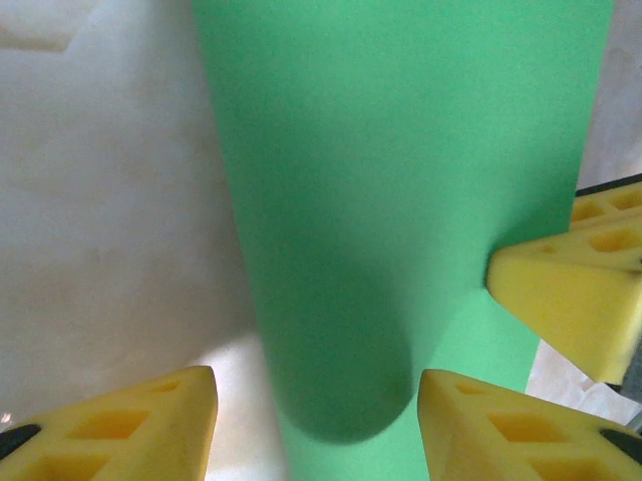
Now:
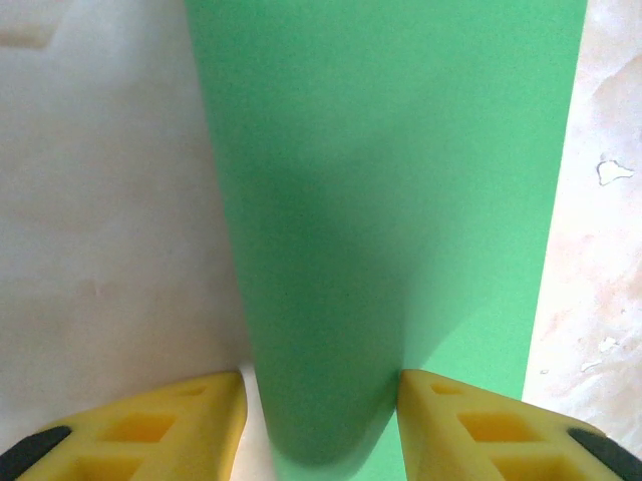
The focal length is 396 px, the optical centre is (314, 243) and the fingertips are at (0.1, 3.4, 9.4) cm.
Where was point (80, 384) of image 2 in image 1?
[84, 348]
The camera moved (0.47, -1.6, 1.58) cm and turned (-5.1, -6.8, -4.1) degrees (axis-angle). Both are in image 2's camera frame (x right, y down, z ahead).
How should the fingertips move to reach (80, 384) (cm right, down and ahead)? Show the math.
In image 1: (84, 348)
Lens distortion: small
With the camera's turn undone = (84, 348) rotated by (5.1, 6.8, 4.1) degrees = (141, 292)
Parallax in y = 292 − 384 = -92 px
Pixels from centre = 292 − 243 = 49 px
Depth = (focal length × move down − pixels from centre × move ahead) / parallax = (396 × (-1.6) − 49 × 1.58) / (-92) = (-633.6 − 77.42) / (-92) = -711.02 / (-92) = 7.7 cm
Right of the camera = (x − centre x) × depth / focal length = (80 − 314) × 7.7 / 396 = -4.5 cm
Down from the camera = (y − centre y) × depth / focal length = (384 − 243) × 7.7 / 396 = 2.7 cm
Offset = (right, down, depth) − fingertips = (-4.5, 2.7, 7.7) − (0.1, 3.4, 9.4) = (-4.6, -0.7, -1.7) cm
Between the fingers? maybe
